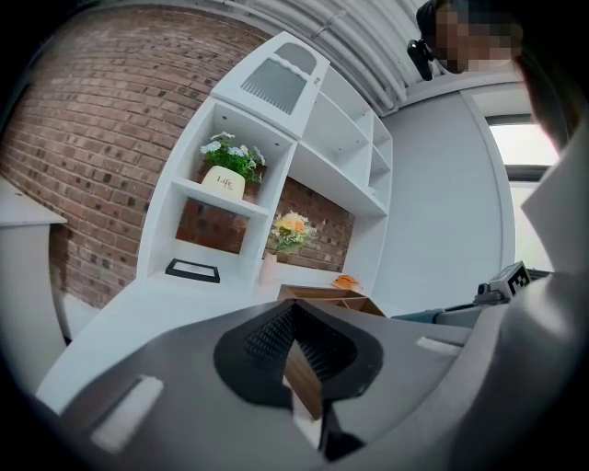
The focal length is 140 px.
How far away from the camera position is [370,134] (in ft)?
2.109

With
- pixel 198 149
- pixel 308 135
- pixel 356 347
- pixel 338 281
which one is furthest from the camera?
pixel 338 281

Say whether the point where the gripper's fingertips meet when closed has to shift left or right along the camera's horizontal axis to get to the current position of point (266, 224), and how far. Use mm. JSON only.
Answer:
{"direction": "left", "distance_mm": 83}

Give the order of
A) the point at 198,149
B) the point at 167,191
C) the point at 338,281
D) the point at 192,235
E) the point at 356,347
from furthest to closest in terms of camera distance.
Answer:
the point at 338,281, the point at 192,235, the point at 198,149, the point at 167,191, the point at 356,347

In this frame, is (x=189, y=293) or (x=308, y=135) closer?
(x=189, y=293)

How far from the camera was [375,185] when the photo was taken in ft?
2.781

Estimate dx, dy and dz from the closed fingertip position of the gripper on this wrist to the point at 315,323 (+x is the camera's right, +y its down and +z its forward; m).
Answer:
(0.004, 0.001, -0.036)

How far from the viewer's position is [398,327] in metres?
0.048

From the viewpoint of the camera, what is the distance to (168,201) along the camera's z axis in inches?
10.37

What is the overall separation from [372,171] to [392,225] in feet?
1.609

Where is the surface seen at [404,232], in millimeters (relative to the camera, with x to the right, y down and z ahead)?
(872, -3, 933)

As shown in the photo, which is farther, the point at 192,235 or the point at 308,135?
the point at 308,135

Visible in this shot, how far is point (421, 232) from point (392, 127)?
4.121 feet

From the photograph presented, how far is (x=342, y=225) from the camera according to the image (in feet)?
3.342

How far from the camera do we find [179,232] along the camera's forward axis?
48.7 cm

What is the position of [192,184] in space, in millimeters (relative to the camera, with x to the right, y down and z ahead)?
(-229, -109, 264)

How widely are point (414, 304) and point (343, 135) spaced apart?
1.191 meters

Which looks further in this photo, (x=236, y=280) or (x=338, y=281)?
(x=338, y=281)

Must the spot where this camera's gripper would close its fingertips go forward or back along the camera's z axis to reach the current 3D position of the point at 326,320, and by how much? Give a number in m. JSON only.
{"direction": "back", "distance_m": 0.043}

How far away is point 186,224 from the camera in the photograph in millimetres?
502

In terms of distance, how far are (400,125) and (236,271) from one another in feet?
6.619

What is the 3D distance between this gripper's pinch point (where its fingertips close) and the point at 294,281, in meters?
0.613

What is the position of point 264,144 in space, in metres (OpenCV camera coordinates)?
(-0.101, -0.299, 0.421)

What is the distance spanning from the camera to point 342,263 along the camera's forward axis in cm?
106.0

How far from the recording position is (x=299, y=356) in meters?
0.141

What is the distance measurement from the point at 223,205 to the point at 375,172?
98.1 centimetres

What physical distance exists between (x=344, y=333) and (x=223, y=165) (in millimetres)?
436
